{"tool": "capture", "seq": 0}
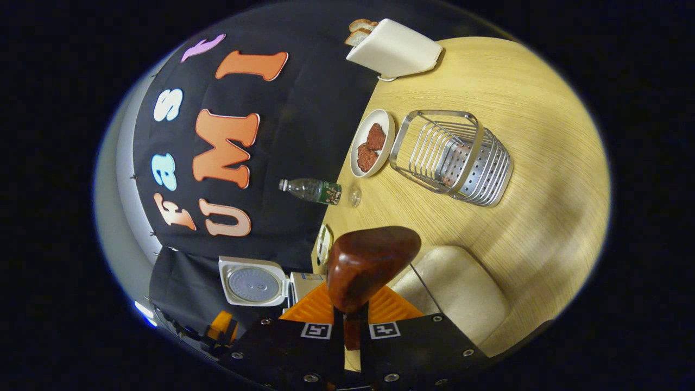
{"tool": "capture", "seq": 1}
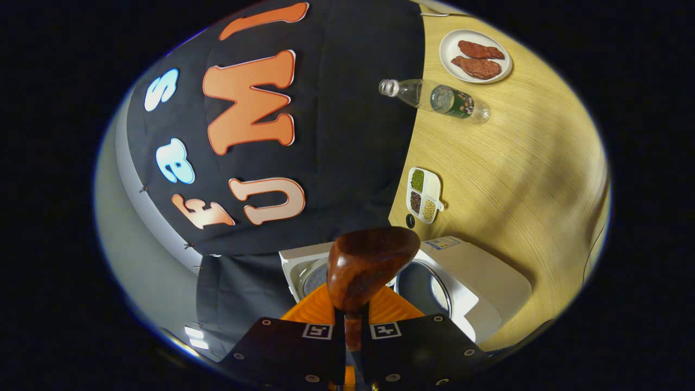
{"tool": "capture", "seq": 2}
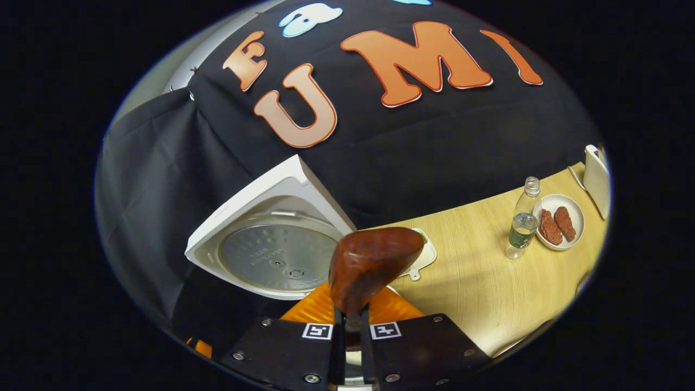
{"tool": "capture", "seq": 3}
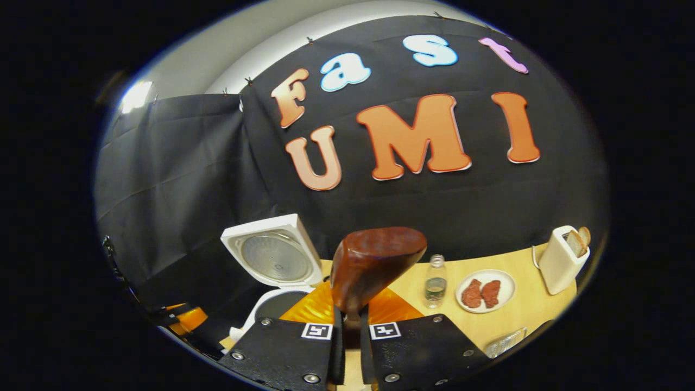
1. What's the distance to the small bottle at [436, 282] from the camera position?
334 millimeters
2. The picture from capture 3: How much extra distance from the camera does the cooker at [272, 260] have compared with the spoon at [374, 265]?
319 millimeters
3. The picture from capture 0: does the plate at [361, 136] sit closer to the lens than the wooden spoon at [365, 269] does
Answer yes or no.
No
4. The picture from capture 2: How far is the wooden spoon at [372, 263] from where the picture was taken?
62 millimeters
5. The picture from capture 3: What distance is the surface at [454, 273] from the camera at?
474 millimeters
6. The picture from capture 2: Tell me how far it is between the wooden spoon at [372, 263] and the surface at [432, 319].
56 millimeters
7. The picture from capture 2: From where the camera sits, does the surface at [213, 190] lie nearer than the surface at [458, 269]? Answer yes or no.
No
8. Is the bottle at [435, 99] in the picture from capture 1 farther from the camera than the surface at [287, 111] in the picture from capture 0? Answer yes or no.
No
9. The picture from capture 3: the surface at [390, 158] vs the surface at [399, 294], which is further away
The surface at [390, 158]
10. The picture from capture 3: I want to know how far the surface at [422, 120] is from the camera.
507 millimeters
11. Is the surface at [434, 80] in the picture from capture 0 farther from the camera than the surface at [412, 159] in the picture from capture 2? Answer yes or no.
No
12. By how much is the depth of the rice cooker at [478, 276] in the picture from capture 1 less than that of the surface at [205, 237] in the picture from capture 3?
515 millimeters
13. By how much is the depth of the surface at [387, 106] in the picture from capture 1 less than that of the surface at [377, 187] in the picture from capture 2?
118 millimeters
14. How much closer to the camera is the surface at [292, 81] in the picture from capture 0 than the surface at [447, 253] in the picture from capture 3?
134 millimeters
